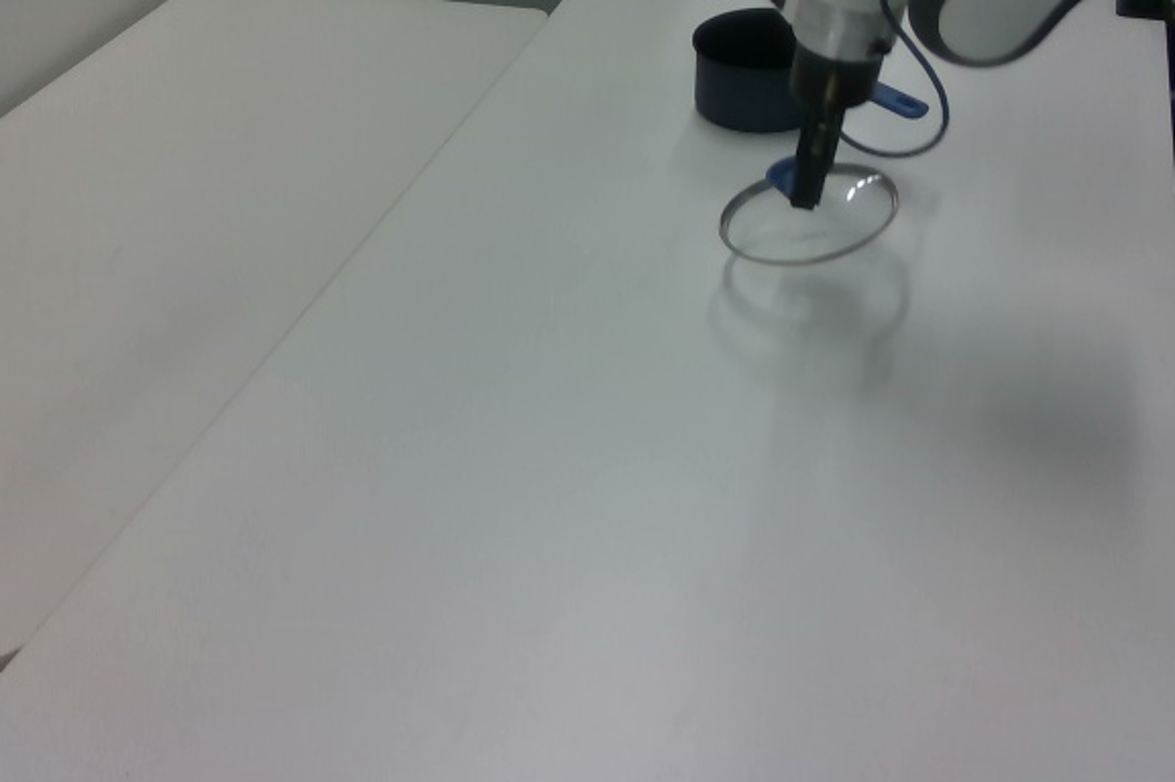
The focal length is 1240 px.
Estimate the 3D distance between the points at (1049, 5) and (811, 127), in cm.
25.0
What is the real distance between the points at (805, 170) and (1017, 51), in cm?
22.9
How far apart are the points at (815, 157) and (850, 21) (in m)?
0.126
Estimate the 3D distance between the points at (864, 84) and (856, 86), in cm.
0.9
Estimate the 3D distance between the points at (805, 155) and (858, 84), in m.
0.074
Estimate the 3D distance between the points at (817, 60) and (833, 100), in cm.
4.1
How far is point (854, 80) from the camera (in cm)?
105.2
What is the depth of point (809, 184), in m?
1.113
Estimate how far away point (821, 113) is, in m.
1.078
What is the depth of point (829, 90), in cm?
106.0
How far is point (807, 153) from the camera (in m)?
1.075
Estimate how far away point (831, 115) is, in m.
1.077
